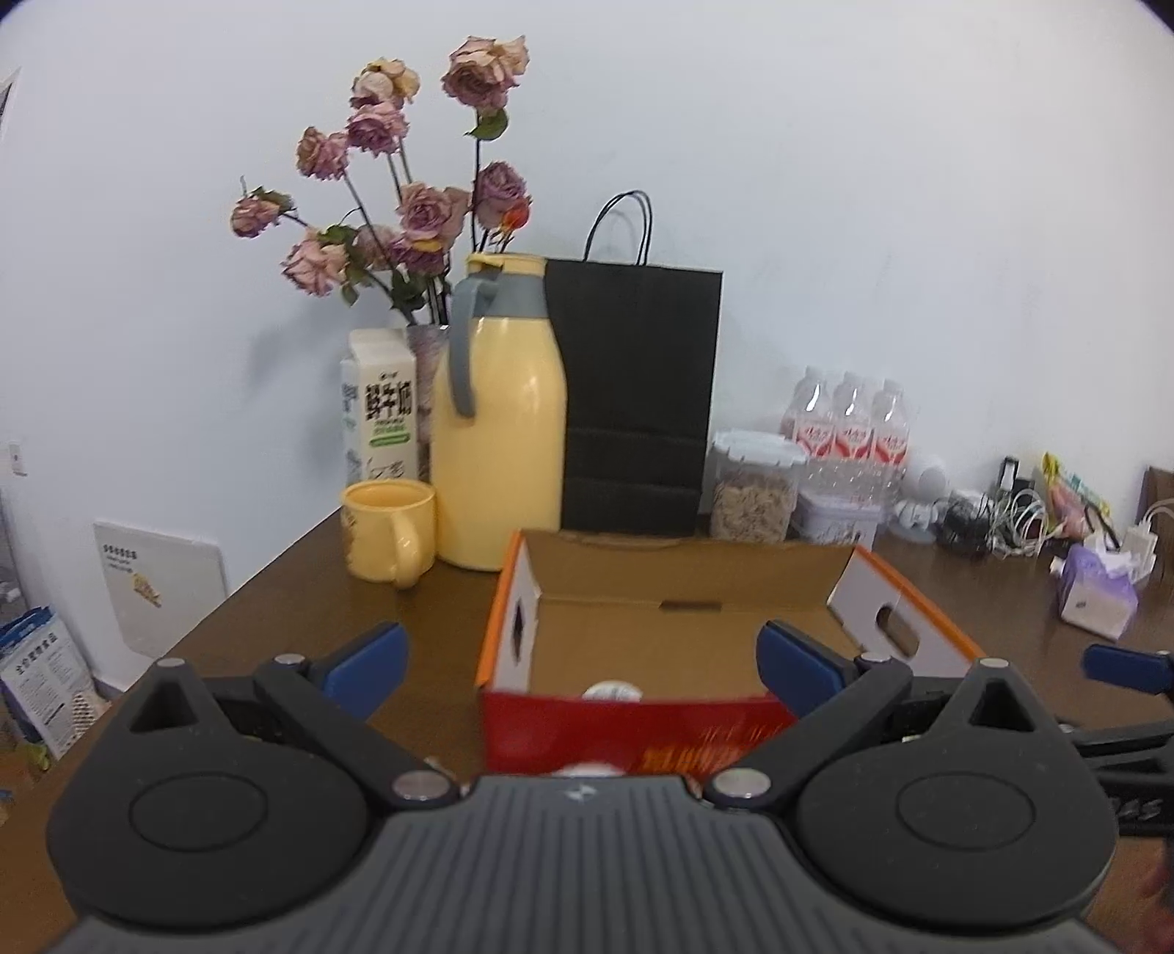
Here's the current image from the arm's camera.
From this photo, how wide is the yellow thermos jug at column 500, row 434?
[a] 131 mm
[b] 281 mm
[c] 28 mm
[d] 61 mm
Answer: a
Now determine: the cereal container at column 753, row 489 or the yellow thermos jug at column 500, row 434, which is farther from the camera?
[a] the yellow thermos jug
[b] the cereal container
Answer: b
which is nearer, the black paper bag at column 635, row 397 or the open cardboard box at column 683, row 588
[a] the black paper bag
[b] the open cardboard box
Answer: b
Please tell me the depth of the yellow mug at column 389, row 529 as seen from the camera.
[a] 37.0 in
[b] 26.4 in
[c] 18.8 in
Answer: c
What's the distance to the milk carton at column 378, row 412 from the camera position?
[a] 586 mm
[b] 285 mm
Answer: a
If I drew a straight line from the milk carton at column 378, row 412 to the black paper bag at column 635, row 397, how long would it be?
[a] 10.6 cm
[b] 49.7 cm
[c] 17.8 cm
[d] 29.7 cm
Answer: d
